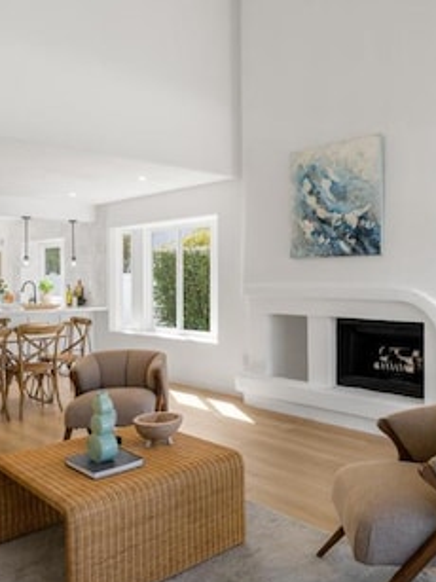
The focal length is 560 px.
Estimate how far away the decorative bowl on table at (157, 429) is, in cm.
277.5
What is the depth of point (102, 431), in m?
2.52
